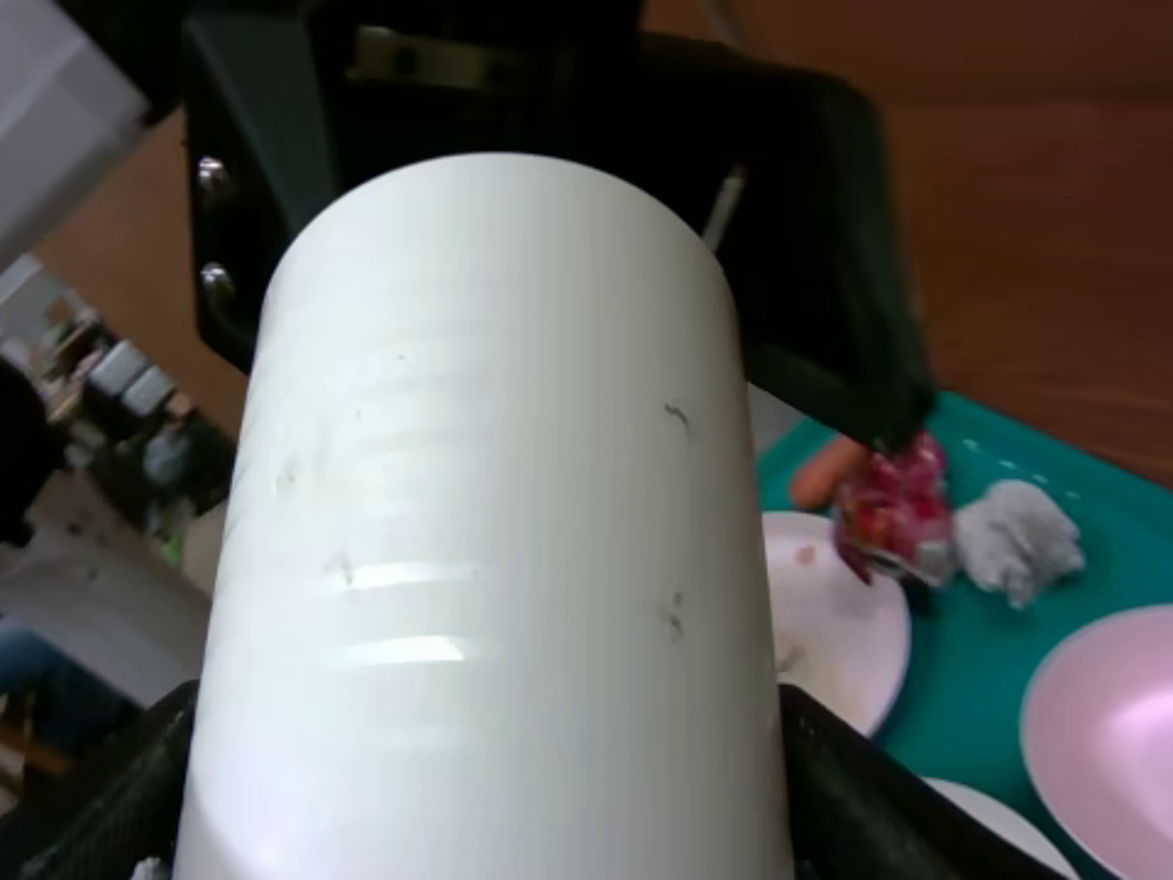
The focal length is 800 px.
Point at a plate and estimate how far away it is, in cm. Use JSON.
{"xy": [1147, 712], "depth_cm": 33.1}
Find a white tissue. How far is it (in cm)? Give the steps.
Position in the image: (1017, 536)
Edges: (968, 571), (1061, 512)
Size in pixels = √((1061 − 968)² + (571 − 512)²) = 110 px
Actual size ≈ 5.6 cm
Depth = focal length × actual size ÷ size in pixels = 800 × 5.6 ÷ 110 = 40.7 cm
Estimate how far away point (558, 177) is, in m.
0.097
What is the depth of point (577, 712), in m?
0.070
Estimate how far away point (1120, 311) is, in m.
0.493
